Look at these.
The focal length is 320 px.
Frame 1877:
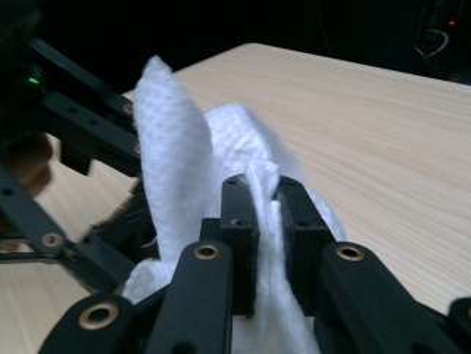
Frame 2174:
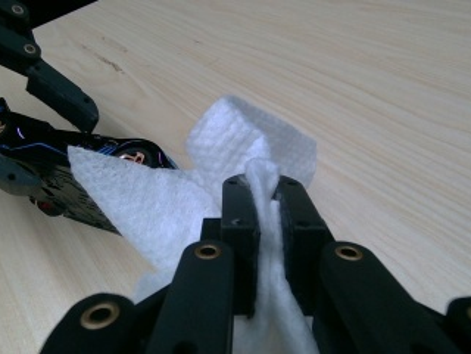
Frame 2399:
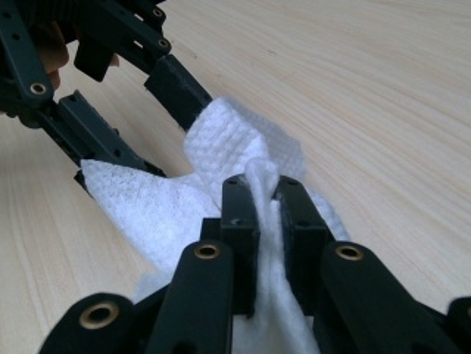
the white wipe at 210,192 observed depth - 11.9 cm.
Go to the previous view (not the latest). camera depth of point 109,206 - 10.9 cm.
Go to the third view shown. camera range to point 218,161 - 12.0 cm.
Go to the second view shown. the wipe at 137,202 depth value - 11.2 cm.
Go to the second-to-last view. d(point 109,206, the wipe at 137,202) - 0.9 cm.
